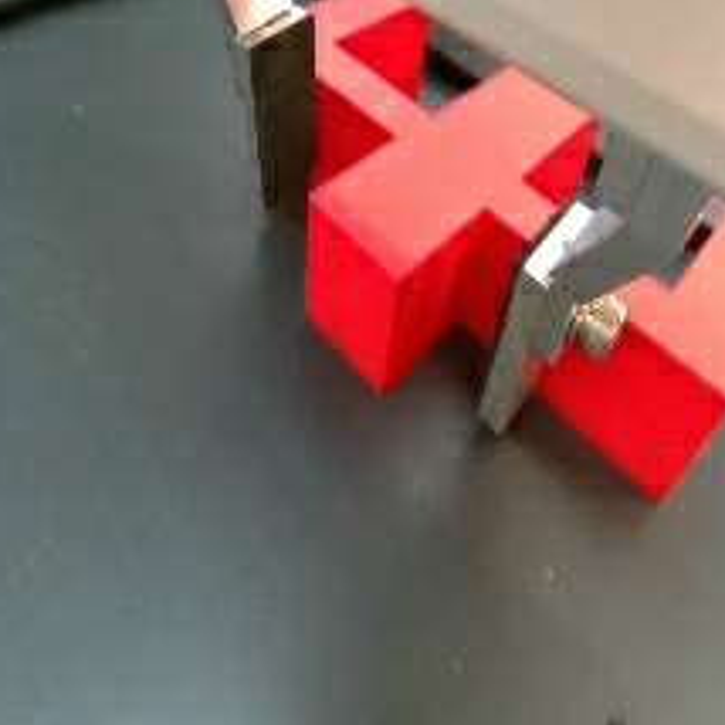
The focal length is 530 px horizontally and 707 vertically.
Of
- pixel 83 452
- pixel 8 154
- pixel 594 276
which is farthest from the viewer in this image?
pixel 8 154

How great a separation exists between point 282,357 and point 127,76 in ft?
0.421

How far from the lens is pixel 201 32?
0.233 m

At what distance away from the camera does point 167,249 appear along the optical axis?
160 mm

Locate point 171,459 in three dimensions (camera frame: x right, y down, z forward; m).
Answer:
(-0.045, 0.017, 0.124)

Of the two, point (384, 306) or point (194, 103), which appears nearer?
point (384, 306)

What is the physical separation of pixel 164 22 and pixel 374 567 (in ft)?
0.690

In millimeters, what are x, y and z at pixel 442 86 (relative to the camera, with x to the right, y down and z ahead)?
(34, -88, 229)

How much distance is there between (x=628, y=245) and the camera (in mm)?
95

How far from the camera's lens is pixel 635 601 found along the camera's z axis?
0.118 metres

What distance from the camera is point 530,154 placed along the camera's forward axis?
0.491 feet

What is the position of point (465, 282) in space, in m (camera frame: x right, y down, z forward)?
(0.029, -0.017, 0.149)

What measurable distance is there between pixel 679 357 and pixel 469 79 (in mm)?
146

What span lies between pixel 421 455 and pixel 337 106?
88mm

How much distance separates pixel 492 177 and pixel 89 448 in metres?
0.113

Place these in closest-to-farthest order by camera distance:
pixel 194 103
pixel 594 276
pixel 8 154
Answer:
pixel 594 276 < pixel 8 154 < pixel 194 103

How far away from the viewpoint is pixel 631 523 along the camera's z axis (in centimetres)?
12.8

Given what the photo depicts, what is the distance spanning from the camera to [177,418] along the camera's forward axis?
0.425 ft

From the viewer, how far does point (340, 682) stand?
4.03 inches

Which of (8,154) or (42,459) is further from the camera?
(8,154)

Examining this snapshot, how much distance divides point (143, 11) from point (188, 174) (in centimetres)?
9.9

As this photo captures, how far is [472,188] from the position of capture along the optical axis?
0.455 feet
